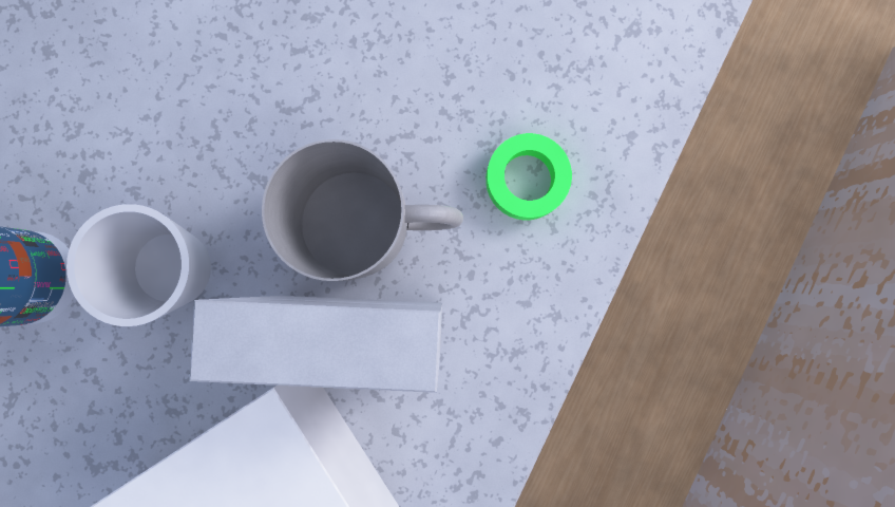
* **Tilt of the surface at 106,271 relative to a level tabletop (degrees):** 82
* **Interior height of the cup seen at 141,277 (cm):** 6
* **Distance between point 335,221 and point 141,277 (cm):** 13
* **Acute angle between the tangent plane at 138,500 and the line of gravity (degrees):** 90
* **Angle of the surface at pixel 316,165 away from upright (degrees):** 2
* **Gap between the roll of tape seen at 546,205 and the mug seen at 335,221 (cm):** 3
